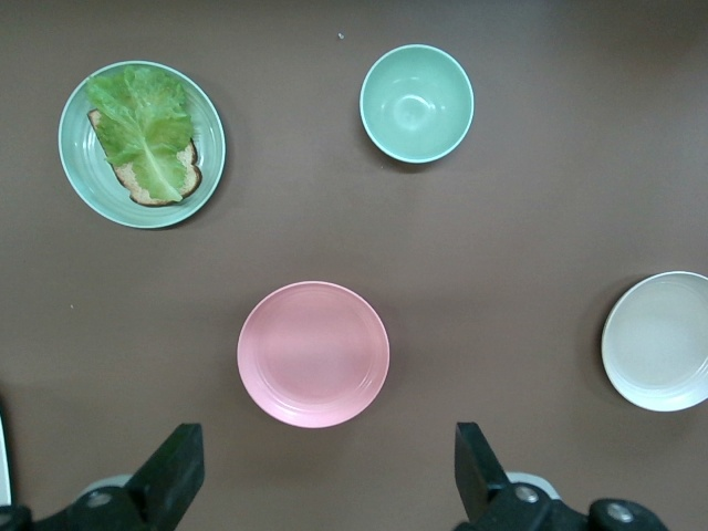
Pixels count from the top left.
How much do the fingers need to go left or right to get in line with the pink plate at pixel (x=312, y=352)? Roughly is fine. 52 millimetres left.
